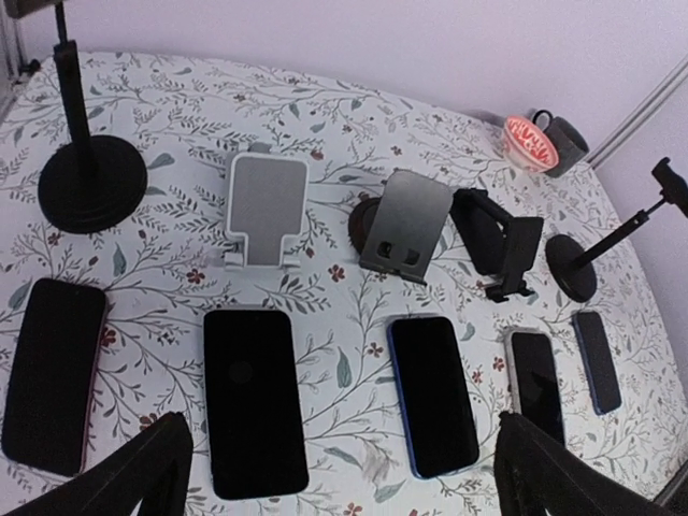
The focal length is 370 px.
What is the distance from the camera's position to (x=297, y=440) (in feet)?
0.81

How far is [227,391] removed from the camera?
0.25 meters

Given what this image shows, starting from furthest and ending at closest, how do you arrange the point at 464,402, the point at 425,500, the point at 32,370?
the point at 464,402
the point at 425,500
the point at 32,370

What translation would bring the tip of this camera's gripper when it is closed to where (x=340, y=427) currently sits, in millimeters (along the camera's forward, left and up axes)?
(176, 1, -87)

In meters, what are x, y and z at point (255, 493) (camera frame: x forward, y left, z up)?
(0.217, 0.060, -0.171)

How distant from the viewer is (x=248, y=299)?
29.8 cm

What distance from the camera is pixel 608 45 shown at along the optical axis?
47.8 cm

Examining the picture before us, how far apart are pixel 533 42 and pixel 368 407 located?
0.60 metres

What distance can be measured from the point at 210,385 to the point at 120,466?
19.7 centimetres

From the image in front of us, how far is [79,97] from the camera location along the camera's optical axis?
0.21 m

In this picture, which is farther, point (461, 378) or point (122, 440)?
point (461, 378)

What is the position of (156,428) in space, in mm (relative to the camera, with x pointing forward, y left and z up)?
(78, 47, -45)

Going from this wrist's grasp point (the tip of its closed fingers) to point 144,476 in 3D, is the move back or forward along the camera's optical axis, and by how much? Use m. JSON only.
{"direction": "back", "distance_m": 0.027}

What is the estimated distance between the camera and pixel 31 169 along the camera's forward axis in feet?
0.90

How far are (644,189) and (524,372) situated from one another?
64.6 cm

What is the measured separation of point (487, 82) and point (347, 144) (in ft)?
1.04

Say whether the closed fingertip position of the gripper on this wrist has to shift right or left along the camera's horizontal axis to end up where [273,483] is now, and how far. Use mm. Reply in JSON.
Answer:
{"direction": "left", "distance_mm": 49}

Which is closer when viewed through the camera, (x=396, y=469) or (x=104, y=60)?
(x=396, y=469)

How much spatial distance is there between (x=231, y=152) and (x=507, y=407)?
1.301 feet

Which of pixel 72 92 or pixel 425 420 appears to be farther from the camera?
pixel 425 420

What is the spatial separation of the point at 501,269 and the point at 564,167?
14.09 inches

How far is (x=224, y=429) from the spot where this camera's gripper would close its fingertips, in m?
0.18

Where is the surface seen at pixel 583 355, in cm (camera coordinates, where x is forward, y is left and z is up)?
(40.3, -32.4, -13.7)

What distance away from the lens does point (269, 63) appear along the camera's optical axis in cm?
48.2

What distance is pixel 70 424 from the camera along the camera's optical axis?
0.19 metres

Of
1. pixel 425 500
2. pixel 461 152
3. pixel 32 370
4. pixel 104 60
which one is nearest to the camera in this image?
pixel 32 370

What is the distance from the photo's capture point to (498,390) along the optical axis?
336mm
